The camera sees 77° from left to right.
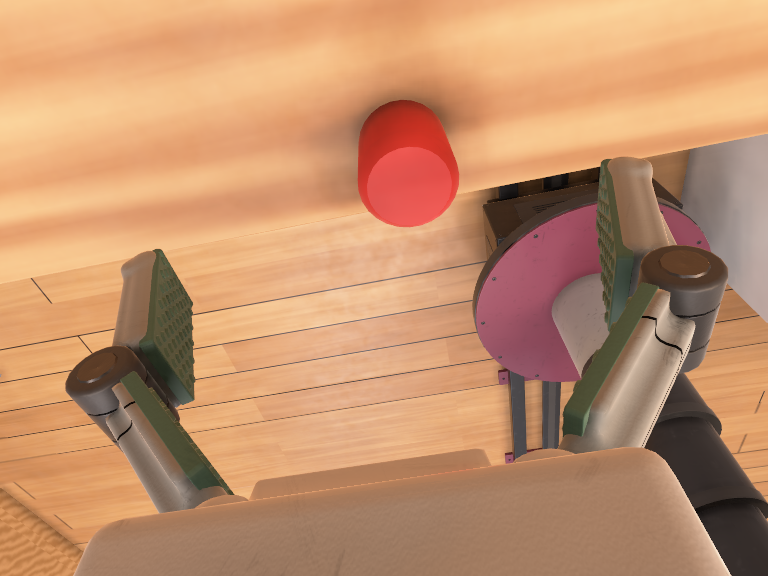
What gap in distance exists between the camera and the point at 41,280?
3.991 ft

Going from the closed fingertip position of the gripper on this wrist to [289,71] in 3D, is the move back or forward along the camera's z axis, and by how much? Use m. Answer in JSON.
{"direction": "forward", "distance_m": 0.063}

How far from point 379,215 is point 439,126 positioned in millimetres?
51

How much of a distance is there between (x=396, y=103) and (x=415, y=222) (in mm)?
60

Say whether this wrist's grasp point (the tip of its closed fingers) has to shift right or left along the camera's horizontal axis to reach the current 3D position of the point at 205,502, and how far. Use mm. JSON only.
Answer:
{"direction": "left", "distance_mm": 28}

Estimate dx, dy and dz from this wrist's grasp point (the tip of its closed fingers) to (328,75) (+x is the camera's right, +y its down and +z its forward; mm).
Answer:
(-24, -81, 64)

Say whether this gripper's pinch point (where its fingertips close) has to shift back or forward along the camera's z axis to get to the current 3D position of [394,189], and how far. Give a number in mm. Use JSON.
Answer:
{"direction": "forward", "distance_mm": 46}

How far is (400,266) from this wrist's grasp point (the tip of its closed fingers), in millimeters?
1071

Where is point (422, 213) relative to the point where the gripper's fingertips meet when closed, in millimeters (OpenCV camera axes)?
(19, -16, 53)

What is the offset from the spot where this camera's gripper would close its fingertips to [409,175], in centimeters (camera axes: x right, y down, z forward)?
(1.2, -3.0, 4.2)

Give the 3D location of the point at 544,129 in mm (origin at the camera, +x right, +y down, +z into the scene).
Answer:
(81, -80, 241)

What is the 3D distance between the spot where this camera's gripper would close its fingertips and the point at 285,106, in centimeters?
11.0

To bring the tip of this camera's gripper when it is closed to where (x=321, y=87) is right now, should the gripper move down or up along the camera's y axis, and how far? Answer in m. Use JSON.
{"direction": "up", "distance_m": 0.077}

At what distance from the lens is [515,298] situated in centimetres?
96.7

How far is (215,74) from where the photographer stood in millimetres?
220

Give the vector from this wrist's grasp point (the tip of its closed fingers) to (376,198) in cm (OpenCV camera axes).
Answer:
(-0.2, -2.2, 4.8)

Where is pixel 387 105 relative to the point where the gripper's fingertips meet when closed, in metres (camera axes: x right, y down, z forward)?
(0.003, -0.070, 0.070)

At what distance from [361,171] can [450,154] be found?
0.038m

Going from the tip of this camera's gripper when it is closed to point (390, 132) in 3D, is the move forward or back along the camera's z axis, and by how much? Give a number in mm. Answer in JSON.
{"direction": "forward", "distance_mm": 41}

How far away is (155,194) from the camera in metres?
0.255
